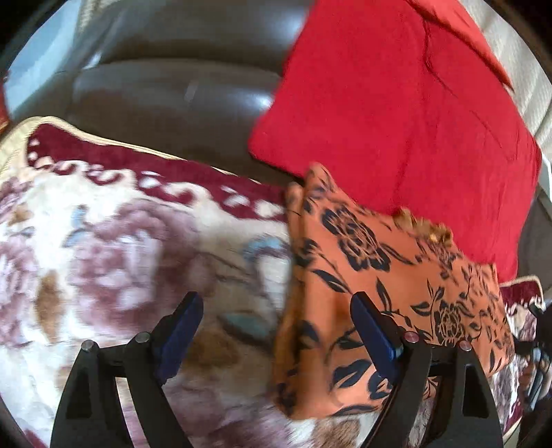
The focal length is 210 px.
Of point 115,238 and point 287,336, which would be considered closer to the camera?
point 287,336

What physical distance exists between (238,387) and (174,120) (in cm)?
32.4

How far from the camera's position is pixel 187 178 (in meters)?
0.24

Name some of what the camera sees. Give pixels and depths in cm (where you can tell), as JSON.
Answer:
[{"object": "floral blanket", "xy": [103, 247], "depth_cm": 14.9}, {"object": "folded orange garment", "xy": [386, 275]}]

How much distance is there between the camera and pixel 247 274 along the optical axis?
0.17 m

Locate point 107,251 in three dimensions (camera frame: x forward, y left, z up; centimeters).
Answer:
(14.9, 15.5, -1.5)

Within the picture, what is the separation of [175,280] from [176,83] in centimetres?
28.7

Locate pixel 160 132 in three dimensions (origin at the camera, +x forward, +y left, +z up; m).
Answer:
(0.255, 0.170, 0.153)

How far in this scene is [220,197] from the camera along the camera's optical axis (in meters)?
0.23

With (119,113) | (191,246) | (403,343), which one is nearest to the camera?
(403,343)

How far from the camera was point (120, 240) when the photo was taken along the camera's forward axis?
0.16m

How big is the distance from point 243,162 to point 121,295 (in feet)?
0.73

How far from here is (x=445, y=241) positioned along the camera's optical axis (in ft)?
0.96

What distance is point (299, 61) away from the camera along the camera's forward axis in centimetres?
22.5

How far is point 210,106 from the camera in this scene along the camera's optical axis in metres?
0.24

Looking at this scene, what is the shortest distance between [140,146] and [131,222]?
0.17m

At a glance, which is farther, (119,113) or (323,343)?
(119,113)

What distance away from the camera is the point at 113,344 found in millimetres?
106
